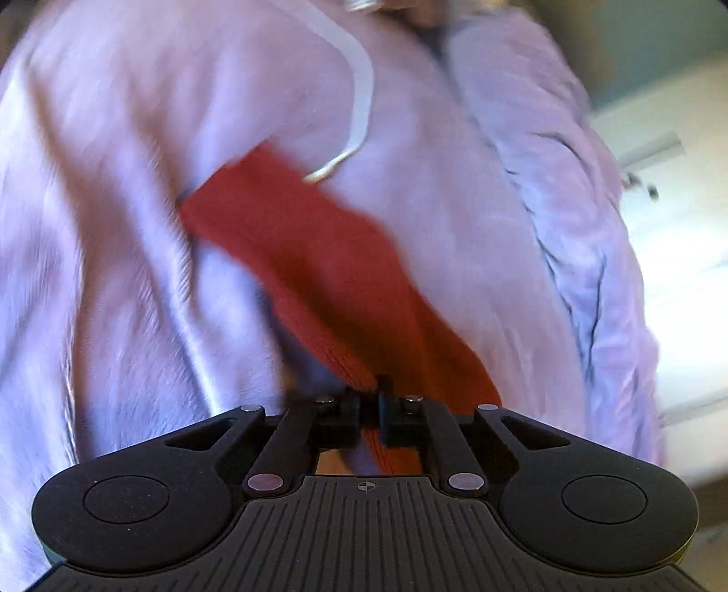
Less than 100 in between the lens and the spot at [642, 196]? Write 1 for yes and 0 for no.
1
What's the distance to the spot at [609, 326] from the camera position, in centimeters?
52.5 cm
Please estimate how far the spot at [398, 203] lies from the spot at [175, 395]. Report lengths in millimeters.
188 mm
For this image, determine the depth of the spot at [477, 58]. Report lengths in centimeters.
44.9 cm
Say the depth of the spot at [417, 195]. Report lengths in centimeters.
25.2 cm
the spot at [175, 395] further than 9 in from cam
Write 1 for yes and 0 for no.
0
